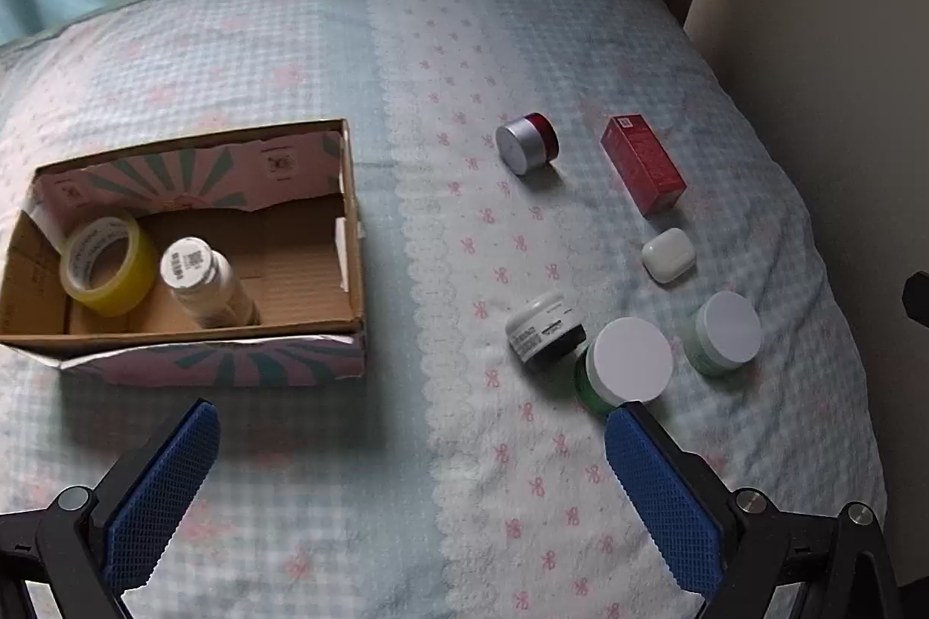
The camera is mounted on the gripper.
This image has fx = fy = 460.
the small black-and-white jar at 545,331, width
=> 0.05 m
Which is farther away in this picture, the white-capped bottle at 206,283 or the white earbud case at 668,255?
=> the white earbud case
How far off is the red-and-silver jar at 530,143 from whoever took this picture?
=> 0.39 m
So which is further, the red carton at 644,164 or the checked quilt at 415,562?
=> the red carton
